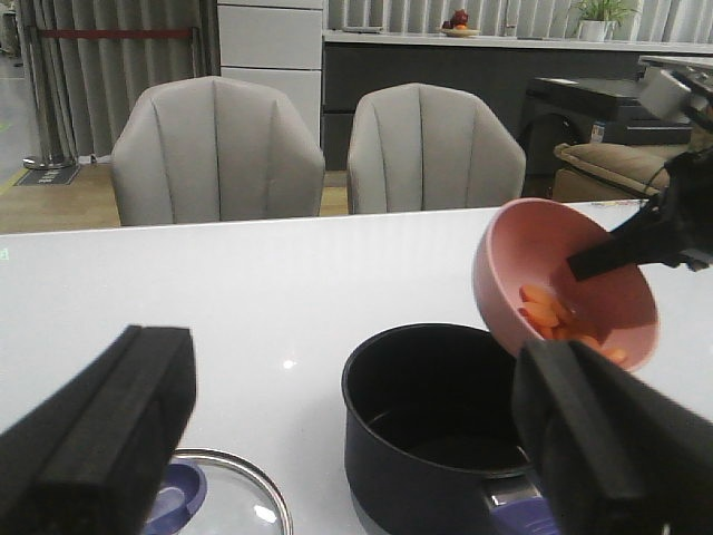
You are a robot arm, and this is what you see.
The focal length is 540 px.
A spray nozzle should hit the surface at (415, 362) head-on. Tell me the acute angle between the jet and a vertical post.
About 86 degrees

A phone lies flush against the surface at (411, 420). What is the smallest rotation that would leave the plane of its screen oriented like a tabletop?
About 5 degrees

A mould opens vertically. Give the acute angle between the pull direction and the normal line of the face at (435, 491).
About 85 degrees

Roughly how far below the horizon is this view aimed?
About 26 degrees

